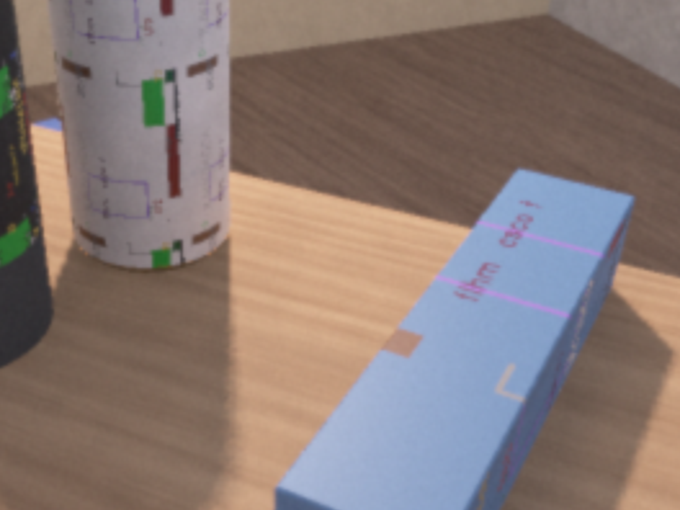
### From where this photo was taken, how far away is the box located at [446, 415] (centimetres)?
28.1 cm

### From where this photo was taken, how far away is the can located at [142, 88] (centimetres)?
36.0 cm

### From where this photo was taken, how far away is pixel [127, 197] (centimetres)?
38.3 cm

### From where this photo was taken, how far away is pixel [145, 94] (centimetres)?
36.1 cm

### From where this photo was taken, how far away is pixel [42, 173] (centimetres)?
47.1 cm

